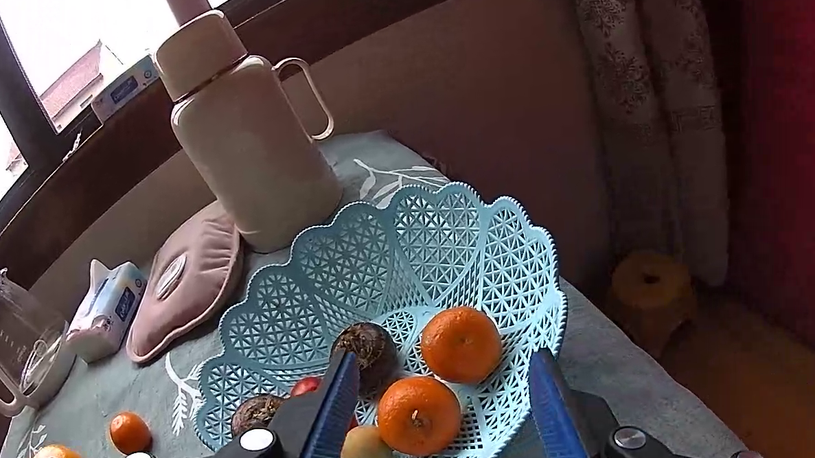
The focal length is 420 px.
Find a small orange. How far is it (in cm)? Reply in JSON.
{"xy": [419, 411], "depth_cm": 17.9}
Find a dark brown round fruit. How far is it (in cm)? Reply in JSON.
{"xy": [373, 347], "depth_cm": 23.2}
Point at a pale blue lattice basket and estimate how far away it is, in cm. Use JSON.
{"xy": [427, 253], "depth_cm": 28.1}
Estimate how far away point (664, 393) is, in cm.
17.4
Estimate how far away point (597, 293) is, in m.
1.097
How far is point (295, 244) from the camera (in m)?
0.288
